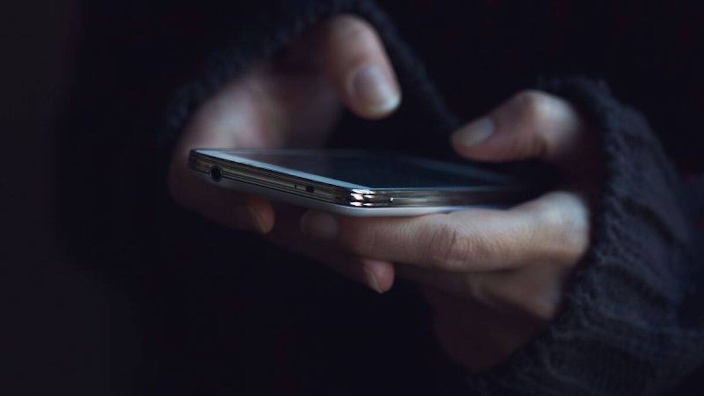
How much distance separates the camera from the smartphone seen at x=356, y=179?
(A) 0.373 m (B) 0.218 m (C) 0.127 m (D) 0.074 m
(A)
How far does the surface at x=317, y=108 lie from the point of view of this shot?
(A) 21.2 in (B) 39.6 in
(A)
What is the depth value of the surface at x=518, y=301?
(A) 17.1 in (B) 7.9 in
(A)
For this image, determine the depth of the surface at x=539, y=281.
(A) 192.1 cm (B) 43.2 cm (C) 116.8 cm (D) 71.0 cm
(B)
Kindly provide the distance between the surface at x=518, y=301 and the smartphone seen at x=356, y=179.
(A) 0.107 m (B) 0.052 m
(A)
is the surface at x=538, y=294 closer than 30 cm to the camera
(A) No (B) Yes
(A)
